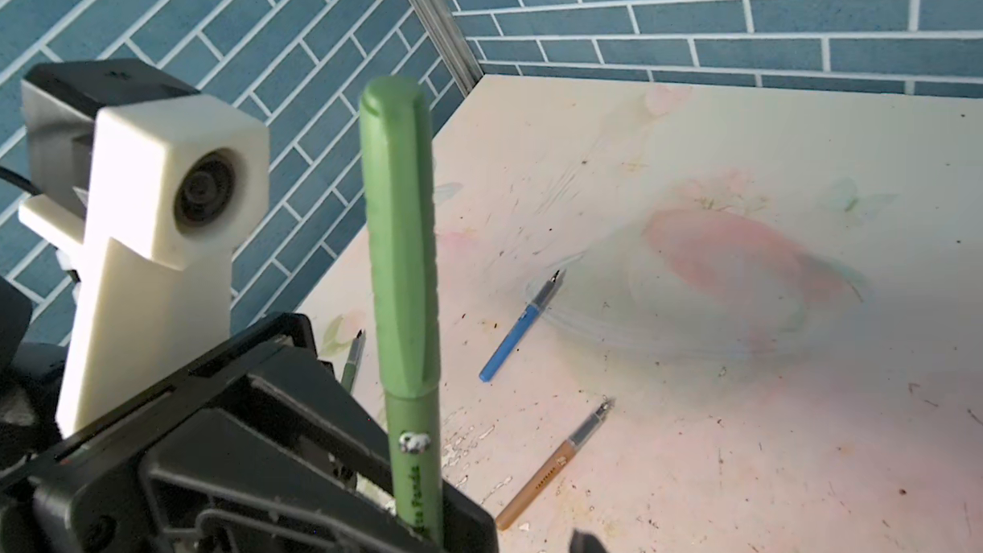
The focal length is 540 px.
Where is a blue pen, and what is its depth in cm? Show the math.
Position in the image: (536, 306)
Endpoints: (482, 381), (561, 272)
Apparent size = √((561 - 482)² + (381 - 272)²) = 135 px
Physical size ≈ 12.4 cm
Distance from the camera = focal length · physical size / apparent size = 540 · 12.4 / 135 = 49.6 cm
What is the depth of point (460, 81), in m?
0.86
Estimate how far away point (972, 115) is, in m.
0.42
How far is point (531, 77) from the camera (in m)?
0.76
